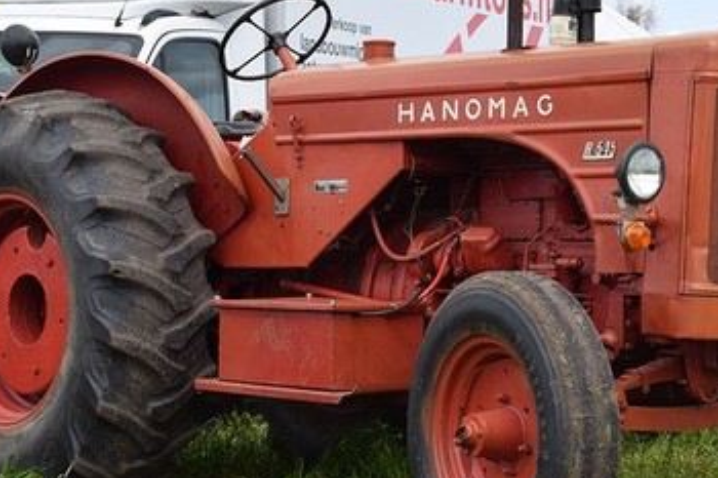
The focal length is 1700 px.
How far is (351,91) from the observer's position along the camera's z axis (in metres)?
5.71

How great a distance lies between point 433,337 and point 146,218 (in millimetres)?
1196

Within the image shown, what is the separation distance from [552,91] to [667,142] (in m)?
0.46

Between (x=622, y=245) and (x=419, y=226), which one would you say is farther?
(x=419, y=226)

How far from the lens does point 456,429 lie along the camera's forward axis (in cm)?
492

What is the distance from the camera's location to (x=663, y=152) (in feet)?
15.8

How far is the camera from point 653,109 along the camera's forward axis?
4.87m

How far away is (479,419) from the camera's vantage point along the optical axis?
4.77 metres

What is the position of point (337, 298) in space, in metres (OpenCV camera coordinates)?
(-0.07, 0.20, 5.72)

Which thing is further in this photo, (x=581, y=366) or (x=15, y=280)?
(x=15, y=280)

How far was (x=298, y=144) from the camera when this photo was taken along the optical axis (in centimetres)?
584

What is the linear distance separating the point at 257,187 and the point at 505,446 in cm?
162

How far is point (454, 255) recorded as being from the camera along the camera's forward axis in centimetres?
545

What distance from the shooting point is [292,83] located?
5906 mm

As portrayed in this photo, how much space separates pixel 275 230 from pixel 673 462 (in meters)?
1.70

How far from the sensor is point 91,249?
5519 mm

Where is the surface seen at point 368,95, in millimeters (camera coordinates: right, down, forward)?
(31, -478, 5652)

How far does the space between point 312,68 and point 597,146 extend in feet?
4.44

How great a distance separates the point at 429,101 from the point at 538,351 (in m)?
1.20

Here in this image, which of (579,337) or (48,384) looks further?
(48,384)

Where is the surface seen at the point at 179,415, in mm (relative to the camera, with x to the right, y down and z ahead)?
(-585, 575, 5586)
